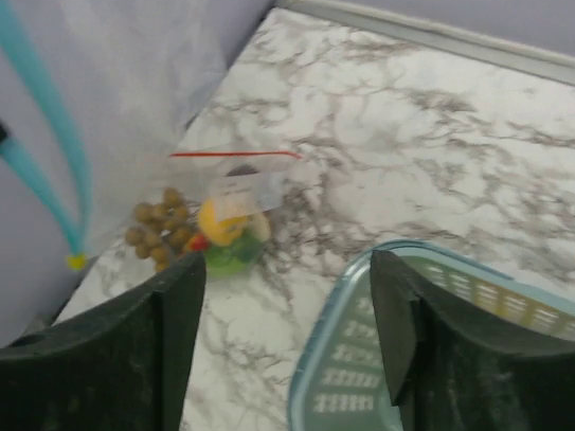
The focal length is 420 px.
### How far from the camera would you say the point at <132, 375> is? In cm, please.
about 8.6 cm

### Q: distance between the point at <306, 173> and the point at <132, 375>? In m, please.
about 0.534 m

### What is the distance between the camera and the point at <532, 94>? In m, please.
about 0.499 m

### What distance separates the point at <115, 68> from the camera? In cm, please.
about 64.7 cm

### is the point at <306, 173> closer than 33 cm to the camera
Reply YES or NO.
NO

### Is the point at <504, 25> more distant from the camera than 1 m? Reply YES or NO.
NO

